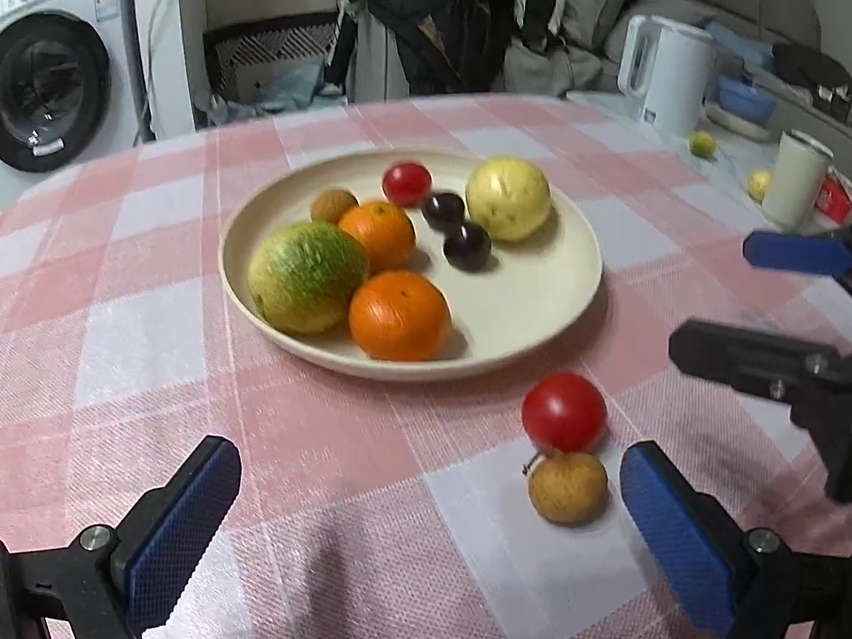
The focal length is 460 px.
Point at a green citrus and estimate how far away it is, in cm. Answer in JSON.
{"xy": [305, 276], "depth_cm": 17.1}
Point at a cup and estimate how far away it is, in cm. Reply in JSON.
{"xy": [792, 179], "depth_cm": 45.4}
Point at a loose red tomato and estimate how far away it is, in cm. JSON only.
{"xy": [564, 410], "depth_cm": 15.1}
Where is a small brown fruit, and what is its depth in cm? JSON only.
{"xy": [567, 484], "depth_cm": 13.2}
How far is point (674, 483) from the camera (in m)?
0.085
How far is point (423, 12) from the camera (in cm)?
84.9
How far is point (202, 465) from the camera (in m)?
0.092
